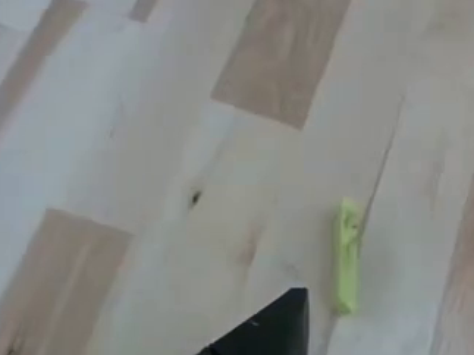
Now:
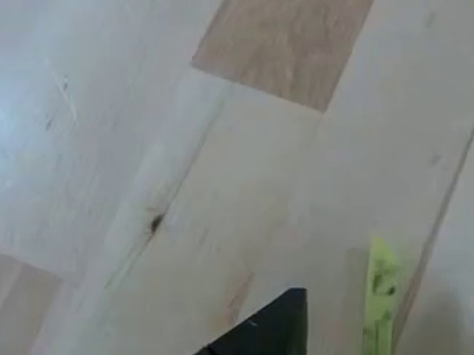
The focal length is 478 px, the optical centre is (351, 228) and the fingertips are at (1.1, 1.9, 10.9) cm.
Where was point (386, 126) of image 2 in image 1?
[340, 138]
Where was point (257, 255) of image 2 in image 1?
[265, 215]
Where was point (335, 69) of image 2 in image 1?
[306, 104]
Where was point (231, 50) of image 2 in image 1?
[237, 89]
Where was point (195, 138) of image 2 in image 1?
[218, 144]
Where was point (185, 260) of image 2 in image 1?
[217, 219]
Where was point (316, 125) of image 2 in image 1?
[296, 137]
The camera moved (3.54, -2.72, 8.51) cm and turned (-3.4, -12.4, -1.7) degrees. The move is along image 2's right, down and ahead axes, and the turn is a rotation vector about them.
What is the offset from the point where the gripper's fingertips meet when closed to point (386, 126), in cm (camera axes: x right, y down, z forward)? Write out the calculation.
Match in image 1: (340, 138)
Lens distortion: small
Corrected for the turn = (340, 138) rotated by (3.4, 12.4, 1.7) degrees = (448, 107)
Parallax in x = 448 − 386 = 62 px
Pixels from centre = 448 − 351 = 97 px
Depth = (focal length × move right − pixels from centre × move ahead) / parallax = (478 × 3.54 − 97 × 8.51) / 62 = (1692.12 − 825.47) / 62 = 866.65 / 62 = 14.0 cm
Right of the camera = (x − centre x) × depth / focal length = (386 − 351) × 14.0 / 478 = 1.0 cm
Down from the camera = (y − centre y) × depth / focal length = (126 − 228) × 14.0 / 478 = -3.0 cm
Offset = (right, down, depth) − fingertips = (1.0, -3.0, 14.0) − (1.1, 1.9, 10.9) = (-0.1, -4.9, 3.1) cm
Is that point where the fingertips would close? no
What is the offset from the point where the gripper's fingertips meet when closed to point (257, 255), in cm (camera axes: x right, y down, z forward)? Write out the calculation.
Match in image 1: (265, 215)
Lens distortion: small
Corrected for the turn = (265, 215) rotated by (3.4, 12.4, 1.7) degrees = (370, 186)
Parallax in x = 370 − 257 = 113 px
Pixels from centre = 370 − 351 = 19 px
Depth = (focal length × move right − pixels from centre × move ahead) / parallax = (478 × 3.54 − 19 × 8.51) / 113 = (1692.12 − 161.69) / 113 = 1530.43 / 113 = 13.5 cm
Right of the camera = (x − centre x) × depth / focal length = (257 − 351) × 13.5 / 478 = -2.7 cm
Down from the camera = (y − centre y) × depth / focal length = (255 − 228) × 13.5 / 478 = 0.8 cm
Offset = (right, down, depth) − fingertips = (-2.7, 0.8, 13.5) − (1.1, 1.9, 10.9) = (-3.8, -1.1, 2.6) cm
Is that point where the fingertips would close? no
